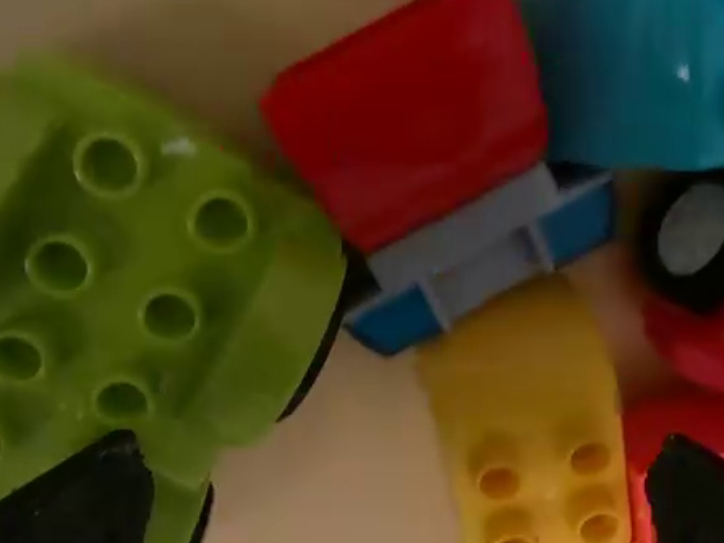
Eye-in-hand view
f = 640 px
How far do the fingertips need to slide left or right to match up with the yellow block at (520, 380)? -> Right 2 centimetres
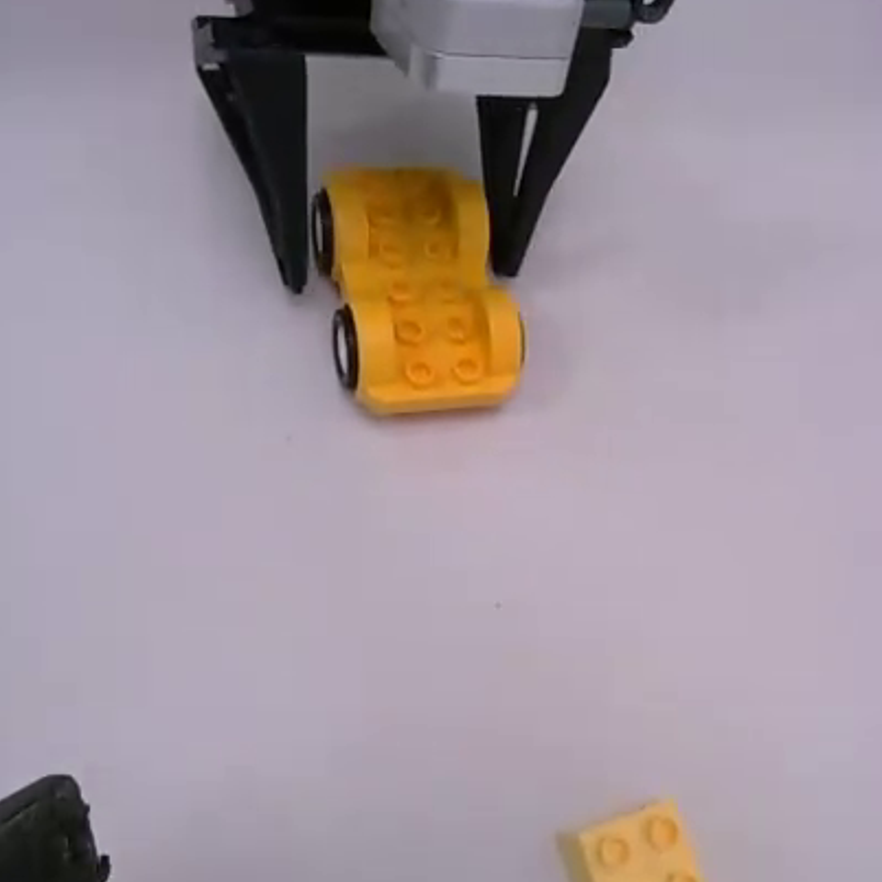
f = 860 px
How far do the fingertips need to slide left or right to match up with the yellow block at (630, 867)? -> Right 3 centimetres
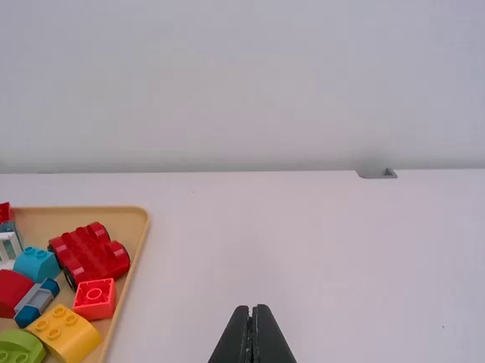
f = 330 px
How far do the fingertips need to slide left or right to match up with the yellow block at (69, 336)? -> Left 15 centimetres
